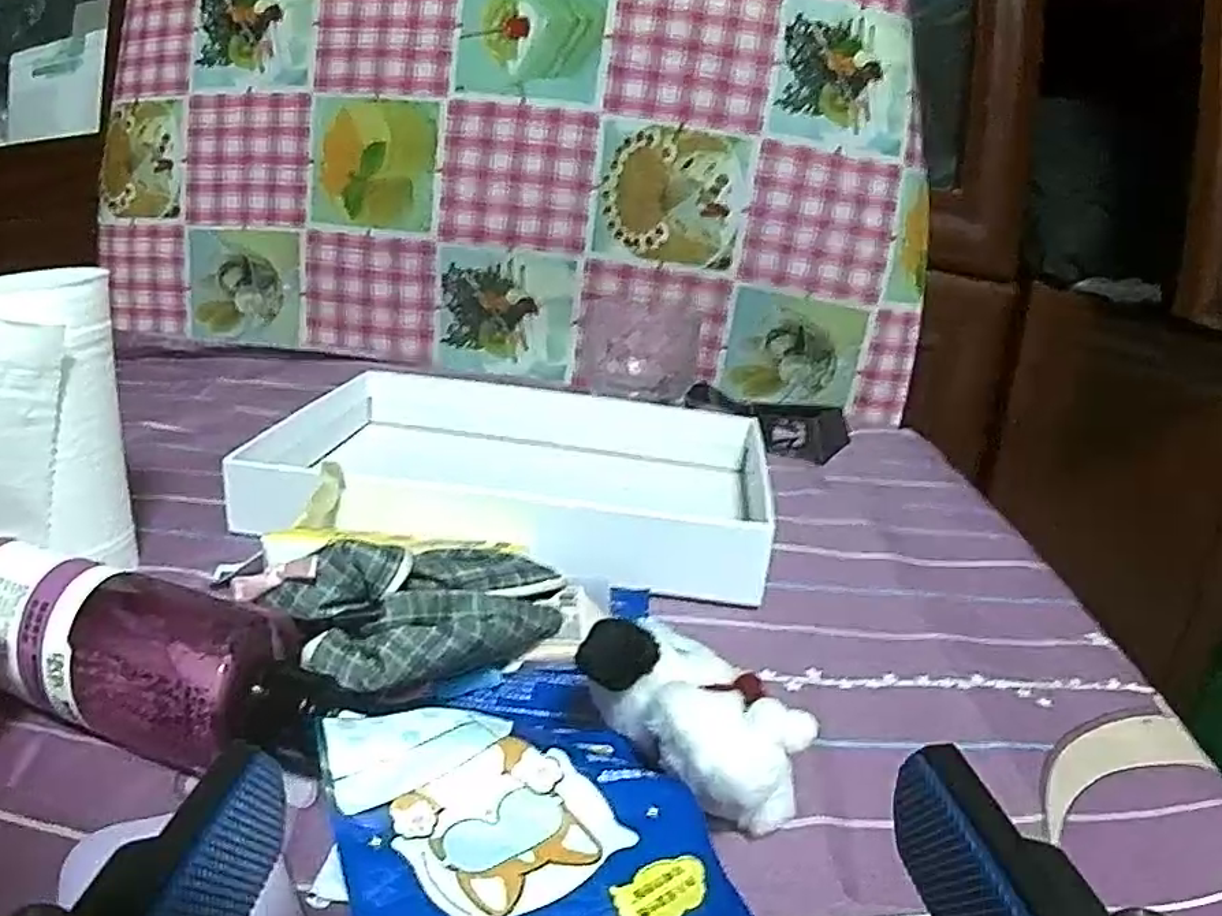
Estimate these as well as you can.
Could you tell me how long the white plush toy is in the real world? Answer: Approximately 7.5 cm.
